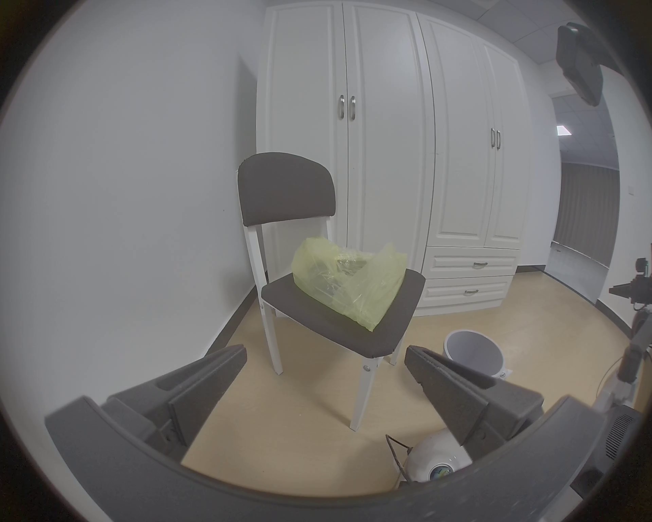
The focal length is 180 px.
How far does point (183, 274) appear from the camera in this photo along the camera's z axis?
0.548 m

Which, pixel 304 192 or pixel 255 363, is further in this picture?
pixel 255 363

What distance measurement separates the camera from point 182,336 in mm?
508

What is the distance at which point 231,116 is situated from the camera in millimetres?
735

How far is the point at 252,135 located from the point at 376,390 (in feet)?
5.239

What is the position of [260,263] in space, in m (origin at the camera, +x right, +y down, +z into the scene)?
(-0.183, 0.004, 0.476)

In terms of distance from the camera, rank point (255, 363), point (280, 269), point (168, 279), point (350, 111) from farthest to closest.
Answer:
1. point (280, 269)
2. point (255, 363)
3. point (350, 111)
4. point (168, 279)

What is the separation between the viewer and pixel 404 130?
0.612m

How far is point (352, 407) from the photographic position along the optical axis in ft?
1.677

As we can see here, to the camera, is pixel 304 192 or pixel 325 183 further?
pixel 325 183

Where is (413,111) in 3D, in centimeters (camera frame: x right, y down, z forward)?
(38.1, -65.5, 57.5)

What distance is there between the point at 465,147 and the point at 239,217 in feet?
4.143

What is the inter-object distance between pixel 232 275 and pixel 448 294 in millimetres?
1240

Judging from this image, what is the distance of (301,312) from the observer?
36.9 cm

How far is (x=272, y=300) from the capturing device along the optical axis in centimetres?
43.4

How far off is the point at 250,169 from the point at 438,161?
2.562 ft

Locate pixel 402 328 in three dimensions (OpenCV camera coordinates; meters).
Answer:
(0.149, 0.130, 0.315)

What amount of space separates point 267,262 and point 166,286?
1.529 feet

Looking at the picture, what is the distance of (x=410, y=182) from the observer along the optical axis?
696 millimetres

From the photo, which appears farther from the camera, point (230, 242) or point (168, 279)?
point (230, 242)

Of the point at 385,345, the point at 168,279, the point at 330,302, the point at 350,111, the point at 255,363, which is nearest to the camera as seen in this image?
the point at 385,345

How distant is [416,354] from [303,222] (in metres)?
0.745

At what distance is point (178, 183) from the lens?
19.37 inches
